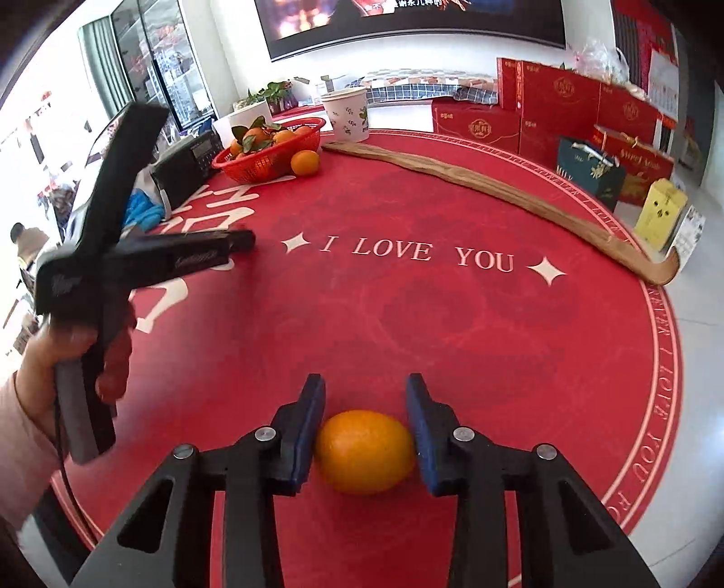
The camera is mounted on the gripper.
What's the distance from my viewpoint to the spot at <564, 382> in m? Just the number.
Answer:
0.111
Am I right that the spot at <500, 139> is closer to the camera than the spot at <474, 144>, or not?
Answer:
No.
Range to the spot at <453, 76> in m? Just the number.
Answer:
1.024
